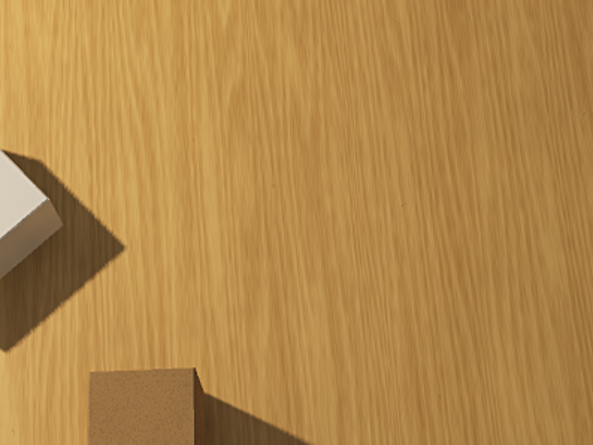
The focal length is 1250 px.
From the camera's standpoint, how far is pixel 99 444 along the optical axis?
0.566m

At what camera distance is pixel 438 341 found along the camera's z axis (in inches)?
25.03

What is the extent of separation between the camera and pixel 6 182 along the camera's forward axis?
62.5cm

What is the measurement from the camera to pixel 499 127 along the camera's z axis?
0.676 metres

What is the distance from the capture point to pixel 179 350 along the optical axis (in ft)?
2.084

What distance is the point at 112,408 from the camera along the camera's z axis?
0.571 meters

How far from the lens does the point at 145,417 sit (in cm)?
57.0

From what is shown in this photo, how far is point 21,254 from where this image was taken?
645 millimetres

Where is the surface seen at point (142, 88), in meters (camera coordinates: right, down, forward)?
(-0.083, -0.072, 0.685)

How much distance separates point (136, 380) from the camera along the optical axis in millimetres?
576

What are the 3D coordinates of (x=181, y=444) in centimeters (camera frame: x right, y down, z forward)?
(-5.2, 10.0, 56.6)
